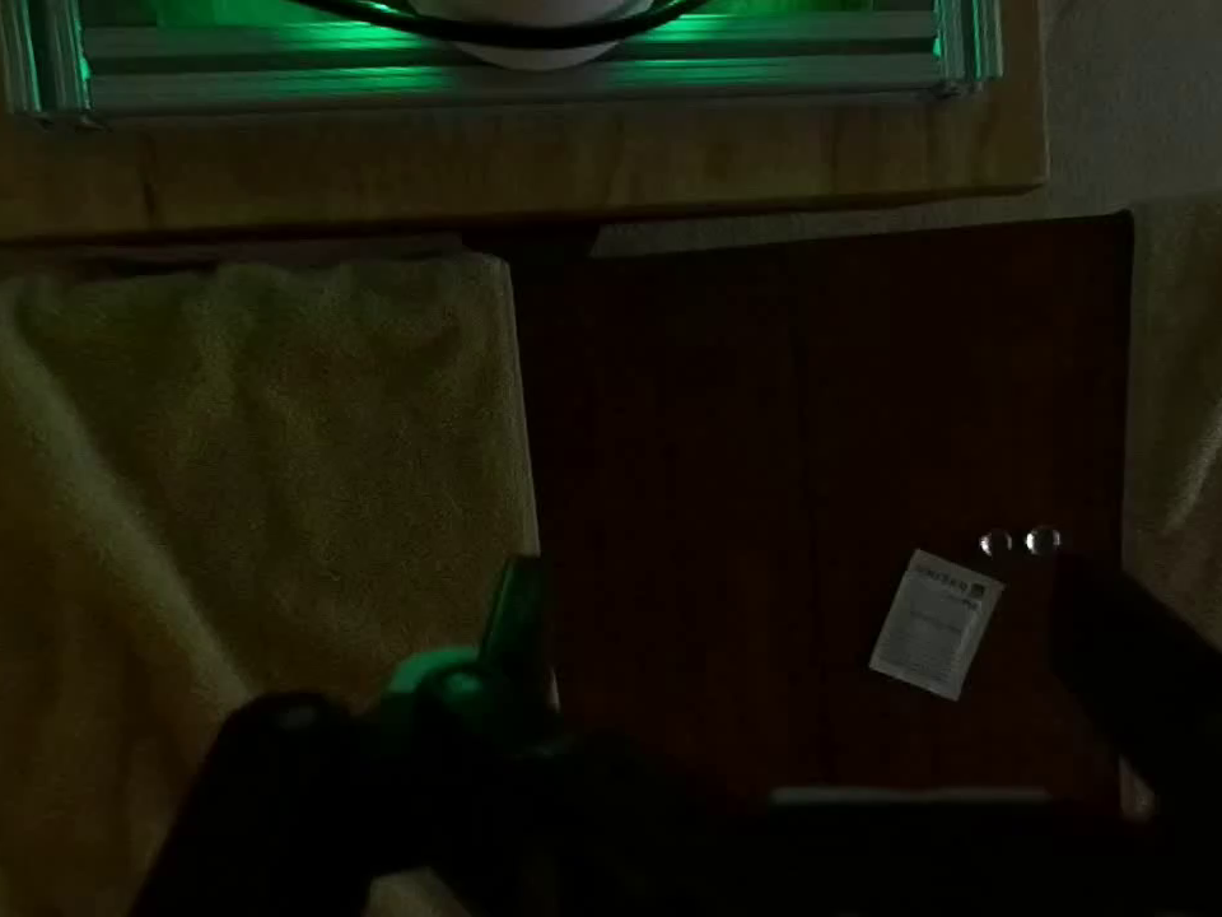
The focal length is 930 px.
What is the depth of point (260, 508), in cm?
49.7
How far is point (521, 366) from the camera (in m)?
0.515
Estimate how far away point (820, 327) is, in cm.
53.8
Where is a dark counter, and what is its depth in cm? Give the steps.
Pixel: (675, 446)
Edges: (536, 495), (1119, 511)
Size in pixels = √((1119 - 536)² + (511 - 495)²) = 583 px
Real size ≈ 35.2 cm
Distance = focal length · real size / size in pixels = 930 · 35.2 / 583 = 56.2 cm
